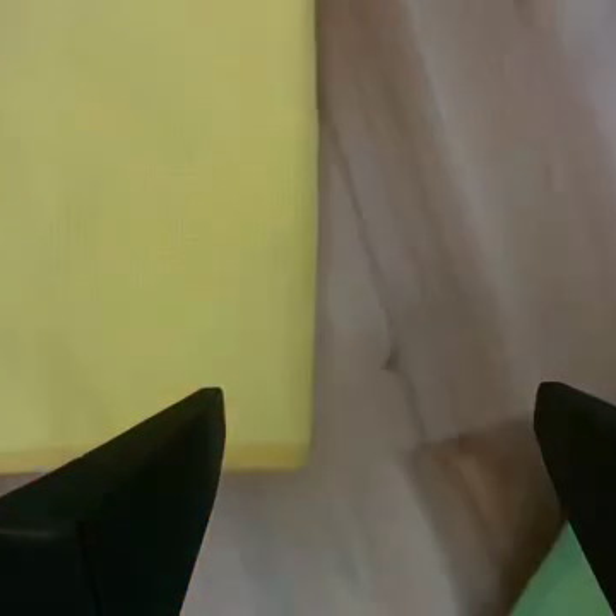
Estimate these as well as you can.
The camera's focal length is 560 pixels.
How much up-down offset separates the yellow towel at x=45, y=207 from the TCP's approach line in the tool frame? Up by 2.9 cm
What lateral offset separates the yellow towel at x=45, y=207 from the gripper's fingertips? Left by 9.3 cm
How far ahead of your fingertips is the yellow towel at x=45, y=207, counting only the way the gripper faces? Approximately 6.7 cm
